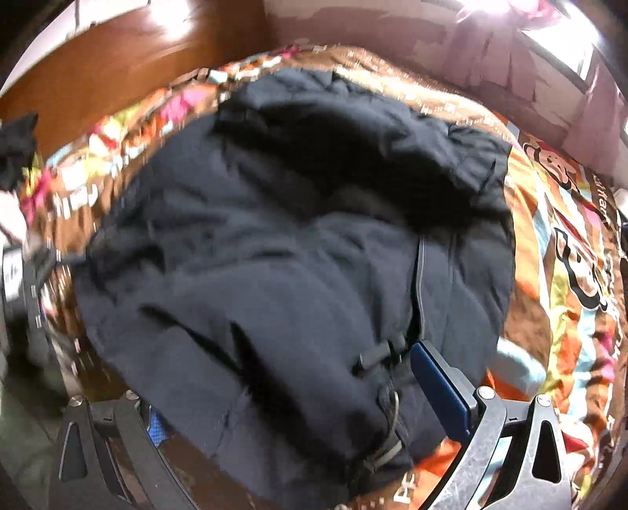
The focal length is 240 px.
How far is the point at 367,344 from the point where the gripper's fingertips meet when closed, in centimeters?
5.4

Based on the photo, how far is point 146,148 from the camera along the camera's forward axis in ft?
1.184

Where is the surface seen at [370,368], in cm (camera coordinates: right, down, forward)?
(4.1, 6.5, 15.1)

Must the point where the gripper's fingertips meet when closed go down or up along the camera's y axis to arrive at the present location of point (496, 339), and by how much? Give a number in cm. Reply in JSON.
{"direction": "down", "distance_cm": 2.9}

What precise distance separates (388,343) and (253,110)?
0.329 meters

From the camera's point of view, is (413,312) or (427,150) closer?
(413,312)

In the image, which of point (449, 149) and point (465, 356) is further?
point (449, 149)

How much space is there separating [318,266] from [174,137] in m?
0.325

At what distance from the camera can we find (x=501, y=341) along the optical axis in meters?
0.196

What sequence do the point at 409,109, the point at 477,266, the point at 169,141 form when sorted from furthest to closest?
the point at 409,109, the point at 169,141, the point at 477,266

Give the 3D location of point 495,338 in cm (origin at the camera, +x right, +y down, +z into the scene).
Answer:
(18.4, 6.5, 18.1)

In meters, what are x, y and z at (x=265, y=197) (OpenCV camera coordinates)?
(-0.050, -0.085, 0.259)

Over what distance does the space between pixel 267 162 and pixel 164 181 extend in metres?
0.141

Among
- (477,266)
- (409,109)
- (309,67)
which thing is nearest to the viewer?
(477,266)

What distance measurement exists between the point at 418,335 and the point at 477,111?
0.595 metres

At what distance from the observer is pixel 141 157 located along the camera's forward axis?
0.350 metres

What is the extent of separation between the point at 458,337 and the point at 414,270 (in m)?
0.073

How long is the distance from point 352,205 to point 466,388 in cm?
20.2

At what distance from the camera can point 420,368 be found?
0.318 feet

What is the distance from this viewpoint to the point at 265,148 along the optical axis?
0.905 feet

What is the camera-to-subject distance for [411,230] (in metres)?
0.225

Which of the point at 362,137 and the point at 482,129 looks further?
the point at 482,129

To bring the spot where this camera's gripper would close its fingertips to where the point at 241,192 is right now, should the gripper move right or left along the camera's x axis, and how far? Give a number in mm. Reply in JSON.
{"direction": "left", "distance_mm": 80}

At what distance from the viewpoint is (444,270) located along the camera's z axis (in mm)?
203

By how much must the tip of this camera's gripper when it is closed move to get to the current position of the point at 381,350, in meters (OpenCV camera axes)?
(0.049, 0.017, 0.027)

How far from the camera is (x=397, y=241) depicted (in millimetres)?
215

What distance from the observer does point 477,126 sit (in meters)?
0.372
